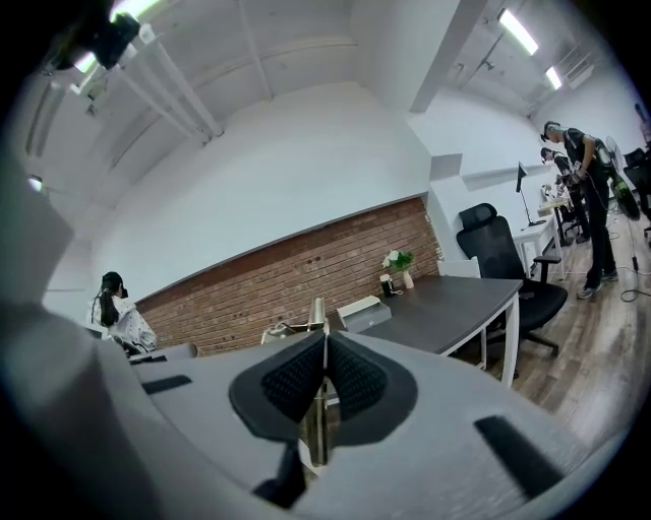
(1) Looking at this photo, would you say the container near (370, 318) is nearer to the camera than the surface at (386, 207)?
Solution: yes
(2) What's the distance from my viewpoint to the surface at (357, 201)? Report lengths in metres.
Solution: 1.102
(3) Guess how far the surface at (399, 254) is from the lens. Report lengths in metres.
Solution: 1.026
